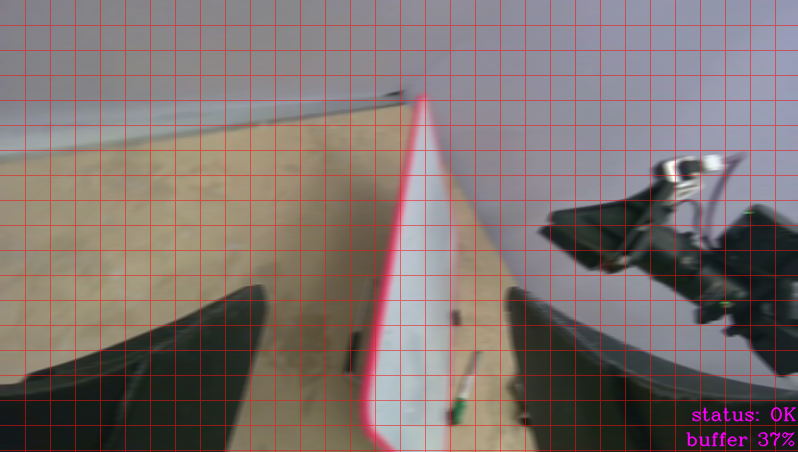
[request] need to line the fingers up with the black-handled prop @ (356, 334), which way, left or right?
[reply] left
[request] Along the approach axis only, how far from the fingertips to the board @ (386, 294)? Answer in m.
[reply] 0.096 m
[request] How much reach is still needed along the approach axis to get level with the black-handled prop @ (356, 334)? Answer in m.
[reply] 0.164 m
